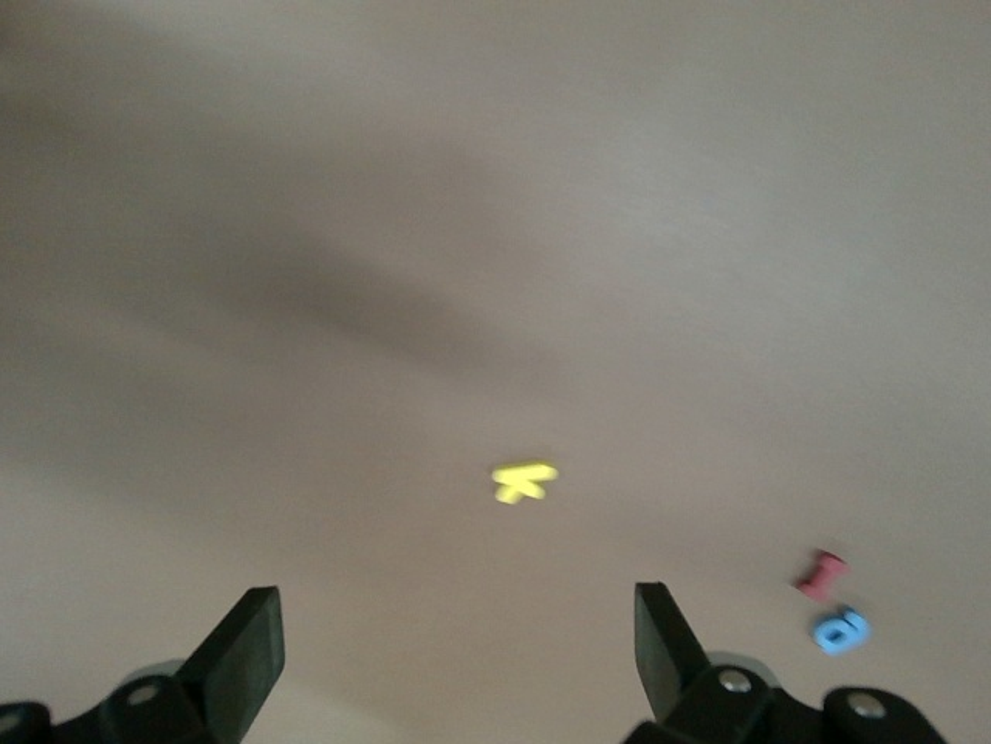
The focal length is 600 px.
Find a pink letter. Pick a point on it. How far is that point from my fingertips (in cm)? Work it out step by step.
Where the fingertips would meet: at (459, 592), depth ≈ 16.4 cm
Pink letter: at (821, 574), depth ≈ 39.2 cm
Forward = object depth - fingertip depth = 39.2 - 16.4 = 22.8 cm
Right of the fingertips ≈ 22.4 cm
Down from the fingertips ≈ 7.2 cm
Total distance = √(forward² + right² + down²) = √(22.8² + 22.4² + 7.2²) = 32.8 cm
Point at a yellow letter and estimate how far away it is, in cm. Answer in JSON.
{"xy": [524, 484], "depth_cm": 36.9}
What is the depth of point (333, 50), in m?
0.30
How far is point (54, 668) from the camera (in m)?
0.42
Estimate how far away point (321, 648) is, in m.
0.41
